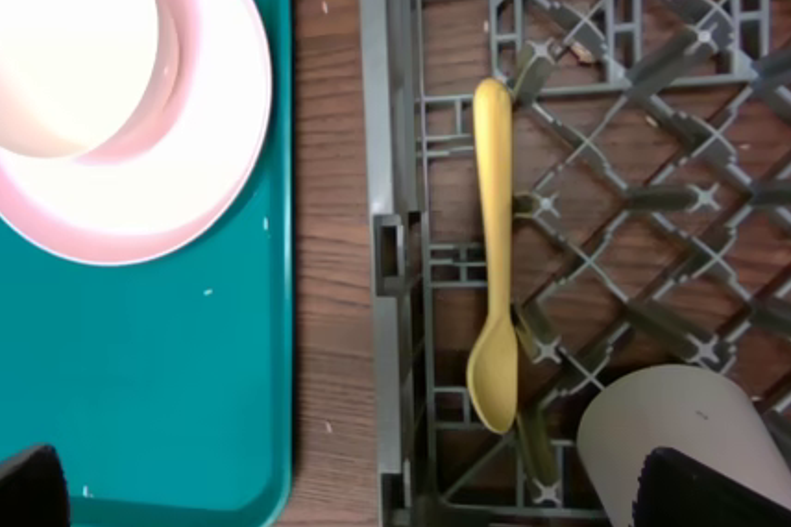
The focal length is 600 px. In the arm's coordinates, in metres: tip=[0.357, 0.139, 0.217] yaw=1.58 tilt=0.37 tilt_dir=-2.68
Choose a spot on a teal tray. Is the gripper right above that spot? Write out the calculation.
Teal tray: at (43, 411)
Going straight down, the gripper lands at: (409, 319)
Error right in the image ≈ -0.227 m
Error up in the image ≈ -0.084 m
Image right, in the arm's axes = (cos(yaw), sin(yaw)) = (cos(1.58), sin(1.58)) = (-0.009, 1.000)
Image up, in the arm's axes = (-sin(yaw), cos(yaw)) = (-1.000, -0.009)
Move = error right * image right + error up * image up = -0.227 * (-0.009, 1.000) + (-0.084) * (-1.000, -0.009) = (0.086, -0.226) m
Goal = tip + move = (0.357, 0.139) + (0.086, -0.226) = (0.443, -0.087) m
Distance to move = sqrt(0.086^2 + (-0.226)^2) = 0.242 m
Lined up (within 0.02 m)? 0.242 >= 0.02, so no
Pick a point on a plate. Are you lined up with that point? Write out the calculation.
Plate: at (135, 206)
Going straight down, the gripper lands at: (409, 319)
Error right in the image ≈ -0.160 m
Error up in the image ≈ 0.040 m
Image right, in the arm's axes = (cos(yaw), sin(yaw)) = (cos(1.58), sin(1.58)) = (-0.009, 1.000)
Image up, in the arm's axes = (-sin(yaw), cos(yaw)) = (-1.000, -0.009)
Move = error right * image right + error up * image up = -0.160 * (-0.009, 1.000) + 0.040 * (-1.000, -0.009) = (-0.039, -0.160) m
Goal = tip + move = (0.357, 0.139) + (-0.039, -0.160) = (0.318, -0.021) m
Distance to move = sqrt((-0.039)^2 + (-0.160)^2) = 0.165 m
Lined up (within 0.02 m)? 0.165 >= 0.02, so no
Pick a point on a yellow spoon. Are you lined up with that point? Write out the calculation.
Yellow spoon: at (494, 243)
Going straight down, the gripper lands at: (409, 319)
Error right in the image ≈ 0.033 m
Error up in the image ≈ 0.026 m
Image right, in the arm's axes = (cos(yaw), sin(yaw)) = (cos(1.58), sin(1.58)) = (-0.009, 1.000)
Image up, in the arm's axes = (-sin(yaw), cos(yaw)) = (-1.000, -0.009)
Move = error right * image right + error up * image up = 0.033 * (-0.009, 1.000) + 0.026 * (-1.000, -0.009) = (-0.026, 0.033) m
Goal = tip + move = (0.357, 0.139) + (-0.026, 0.033) = (0.331, 0.172) m
Distance to move = sqrt((-0.026)^2 + 0.033^2) = 0.042 m
Lined up (within 0.02 m)? 0.042 >= 0.02, so no
